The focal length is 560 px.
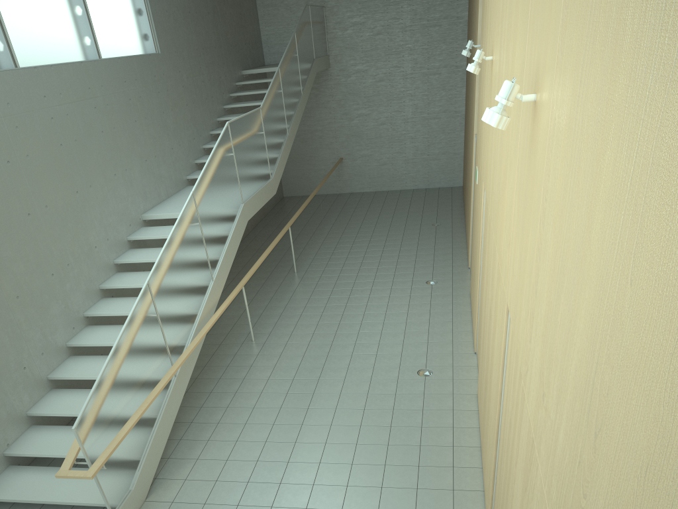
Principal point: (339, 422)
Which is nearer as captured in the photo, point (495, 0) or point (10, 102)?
point (495, 0)

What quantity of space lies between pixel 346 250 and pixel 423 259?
5.35 feet

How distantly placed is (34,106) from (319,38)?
8.40m

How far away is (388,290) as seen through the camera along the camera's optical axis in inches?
356

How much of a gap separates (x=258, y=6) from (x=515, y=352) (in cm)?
1347

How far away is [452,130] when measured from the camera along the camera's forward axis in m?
13.6

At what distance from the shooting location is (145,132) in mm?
8187

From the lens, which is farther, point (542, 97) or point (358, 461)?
point (358, 461)

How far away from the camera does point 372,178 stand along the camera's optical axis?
14476mm

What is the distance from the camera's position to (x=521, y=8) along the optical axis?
2.93 metres

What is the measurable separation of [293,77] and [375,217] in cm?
336

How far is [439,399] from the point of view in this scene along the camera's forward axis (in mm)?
6296

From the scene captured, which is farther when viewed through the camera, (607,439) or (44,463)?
(44,463)

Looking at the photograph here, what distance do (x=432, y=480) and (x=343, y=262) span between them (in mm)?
6247

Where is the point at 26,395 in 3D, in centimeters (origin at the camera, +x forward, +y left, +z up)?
(594, 330, 29)

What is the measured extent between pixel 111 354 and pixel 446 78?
11.9 metres

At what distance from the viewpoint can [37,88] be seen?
602 centimetres

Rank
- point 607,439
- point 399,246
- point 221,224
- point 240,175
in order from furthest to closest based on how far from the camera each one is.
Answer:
point 399,246 > point 240,175 > point 221,224 > point 607,439

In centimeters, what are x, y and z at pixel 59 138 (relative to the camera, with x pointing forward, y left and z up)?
(637, 317, 321)

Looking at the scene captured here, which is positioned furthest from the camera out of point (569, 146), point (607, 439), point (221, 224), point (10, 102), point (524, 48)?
point (221, 224)

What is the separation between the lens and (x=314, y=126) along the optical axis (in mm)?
13999

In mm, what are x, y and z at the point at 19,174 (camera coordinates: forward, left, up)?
(5788, 3287, 2553)

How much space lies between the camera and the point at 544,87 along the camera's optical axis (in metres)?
2.17
